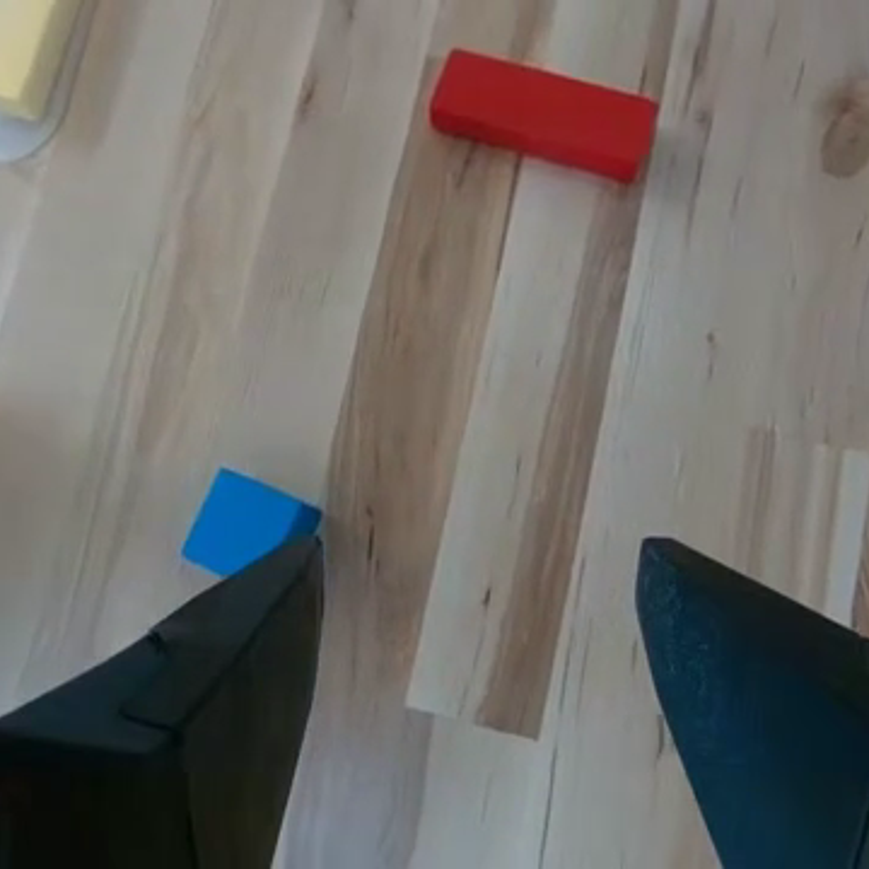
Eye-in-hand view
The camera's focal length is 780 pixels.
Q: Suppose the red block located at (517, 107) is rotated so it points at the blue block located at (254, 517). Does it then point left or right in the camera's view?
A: left
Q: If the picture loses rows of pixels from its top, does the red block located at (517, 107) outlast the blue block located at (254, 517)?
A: no
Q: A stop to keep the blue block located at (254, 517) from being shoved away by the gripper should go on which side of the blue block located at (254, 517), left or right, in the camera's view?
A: left
